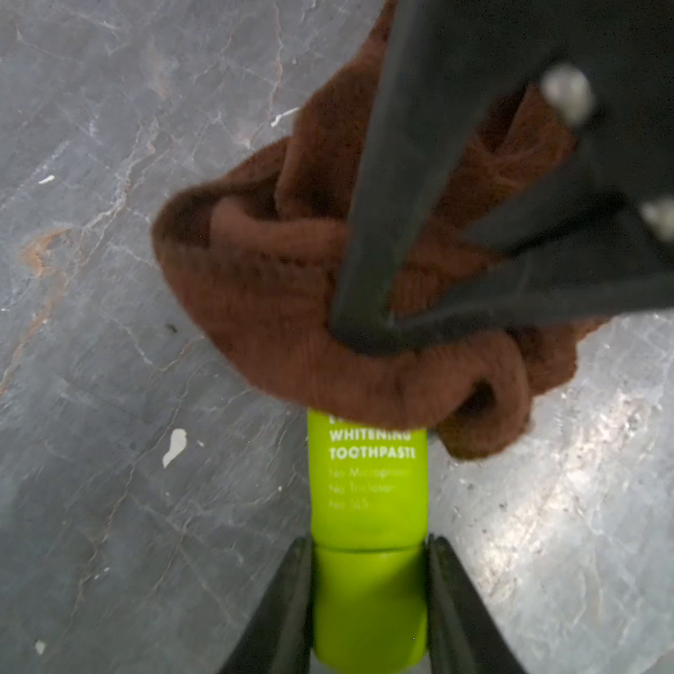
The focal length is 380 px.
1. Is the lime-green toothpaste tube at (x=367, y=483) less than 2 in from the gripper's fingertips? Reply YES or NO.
YES.
